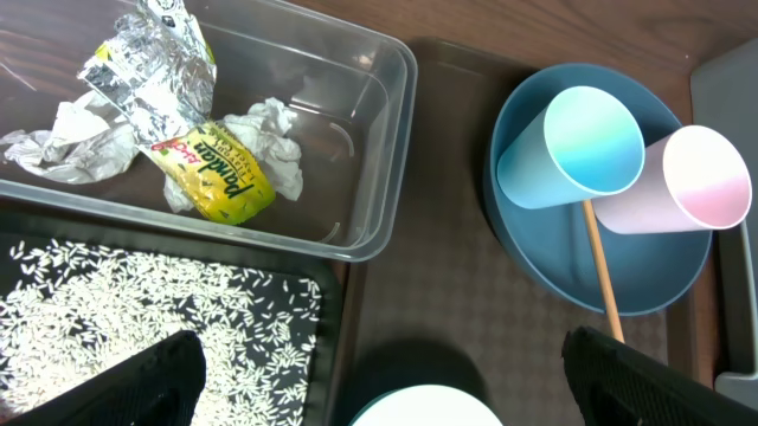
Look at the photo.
Q1. teleop check: sideways distance from claw to the pale blue bowl @ (656, 260)?
A1. 229 mm to the right

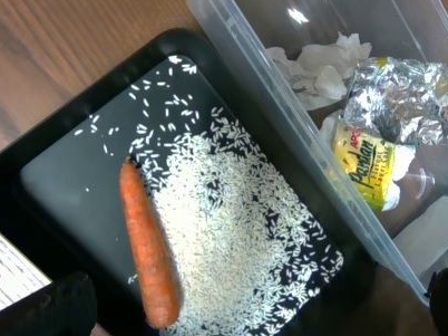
Q2. teleop check: sideways distance from claw to the carrot @ (149, 249)?
A2. 83 mm to the left

